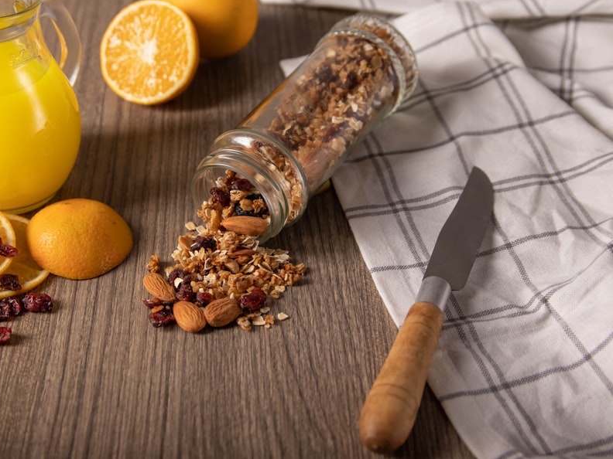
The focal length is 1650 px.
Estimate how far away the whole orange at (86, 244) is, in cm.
83.2
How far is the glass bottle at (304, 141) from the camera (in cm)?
86.0
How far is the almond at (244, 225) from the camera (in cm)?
83.5
